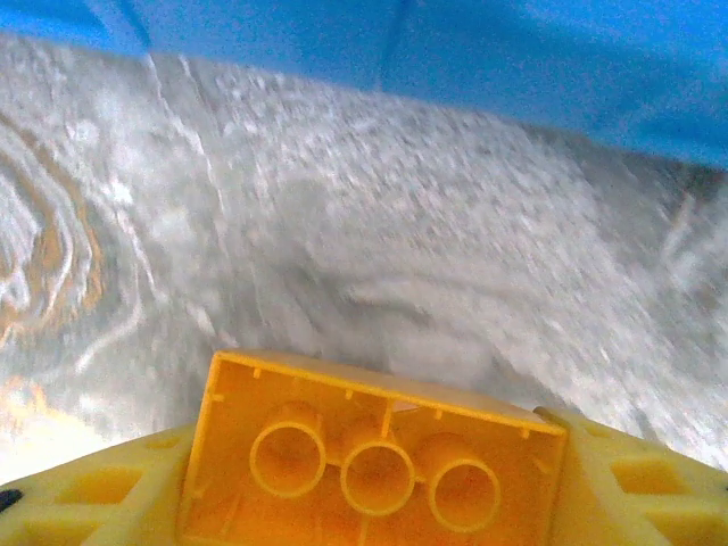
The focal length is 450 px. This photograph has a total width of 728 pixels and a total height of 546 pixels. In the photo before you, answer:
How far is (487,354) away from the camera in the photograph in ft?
0.35

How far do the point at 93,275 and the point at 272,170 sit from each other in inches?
1.85

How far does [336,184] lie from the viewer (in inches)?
4.08

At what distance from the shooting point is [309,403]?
0.08m

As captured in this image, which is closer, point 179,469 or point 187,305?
point 179,469

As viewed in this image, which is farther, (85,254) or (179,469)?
(85,254)

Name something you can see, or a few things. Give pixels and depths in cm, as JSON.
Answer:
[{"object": "table", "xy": [341, 226], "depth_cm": 10.4}]

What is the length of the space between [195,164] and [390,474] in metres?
0.08

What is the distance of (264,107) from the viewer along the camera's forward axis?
10.2 cm

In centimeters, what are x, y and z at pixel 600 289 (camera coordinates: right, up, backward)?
(5.8, -0.4, -11.0)

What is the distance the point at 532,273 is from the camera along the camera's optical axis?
0.355 feet

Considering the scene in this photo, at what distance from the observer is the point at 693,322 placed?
0.11 m

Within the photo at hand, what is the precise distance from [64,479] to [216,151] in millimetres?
69

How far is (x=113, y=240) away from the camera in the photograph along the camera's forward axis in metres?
0.10

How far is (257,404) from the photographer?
0.258ft

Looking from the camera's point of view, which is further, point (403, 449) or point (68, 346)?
point (68, 346)

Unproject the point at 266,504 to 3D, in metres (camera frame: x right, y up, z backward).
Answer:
(-0.017, -0.040, -0.077)

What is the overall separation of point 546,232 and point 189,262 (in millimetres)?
85
